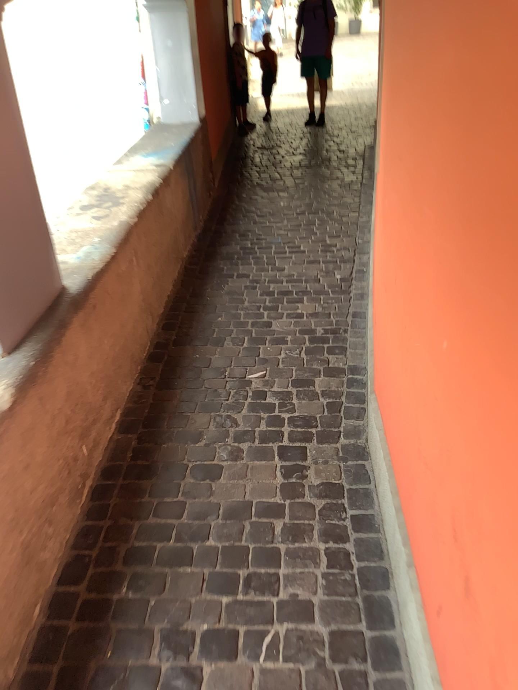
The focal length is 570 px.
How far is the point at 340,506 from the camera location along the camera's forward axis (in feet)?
6.06

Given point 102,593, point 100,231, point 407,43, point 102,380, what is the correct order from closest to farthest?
point 407,43 → point 102,593 → point 102,380 → point 100,231

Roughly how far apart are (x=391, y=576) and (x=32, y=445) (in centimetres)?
104

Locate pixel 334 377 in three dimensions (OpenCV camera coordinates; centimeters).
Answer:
(33, 17, 248)

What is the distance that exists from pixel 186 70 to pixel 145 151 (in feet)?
3.49

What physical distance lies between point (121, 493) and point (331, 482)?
2.37 feet

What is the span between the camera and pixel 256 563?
1695mm

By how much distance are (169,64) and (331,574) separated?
13.6 ft

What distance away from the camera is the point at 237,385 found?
248 cm

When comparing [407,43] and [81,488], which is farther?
[81,488]

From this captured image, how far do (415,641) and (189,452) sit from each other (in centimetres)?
102

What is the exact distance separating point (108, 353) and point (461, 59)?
1.69 m

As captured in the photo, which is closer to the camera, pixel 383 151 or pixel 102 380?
pixel 383 151

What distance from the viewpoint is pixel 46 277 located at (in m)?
1.88

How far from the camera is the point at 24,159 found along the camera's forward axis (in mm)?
1698

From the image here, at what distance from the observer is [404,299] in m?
1.45

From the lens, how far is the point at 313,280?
3377mm

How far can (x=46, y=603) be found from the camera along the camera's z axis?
63.4 inches

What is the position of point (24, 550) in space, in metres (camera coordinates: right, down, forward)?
(-0.61, 0.56, 1.50)

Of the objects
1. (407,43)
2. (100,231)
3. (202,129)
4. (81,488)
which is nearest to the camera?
(407,43)

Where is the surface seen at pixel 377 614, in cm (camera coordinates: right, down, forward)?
(32, 74, 153)

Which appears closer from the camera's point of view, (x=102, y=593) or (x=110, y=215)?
(x=102, y=593)

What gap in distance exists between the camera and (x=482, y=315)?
2.77 ft
